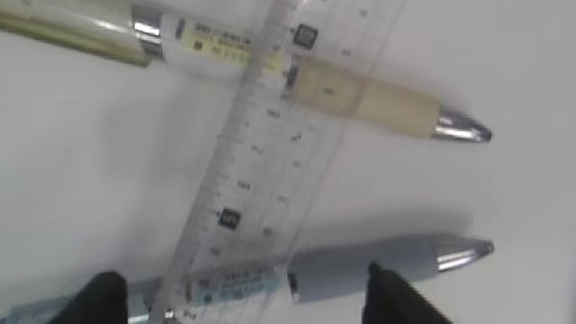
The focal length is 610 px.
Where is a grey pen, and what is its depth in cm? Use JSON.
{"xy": [326, 273], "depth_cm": 16.7}
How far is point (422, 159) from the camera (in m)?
0.165
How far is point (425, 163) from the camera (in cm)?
16.6
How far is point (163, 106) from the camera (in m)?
0.162
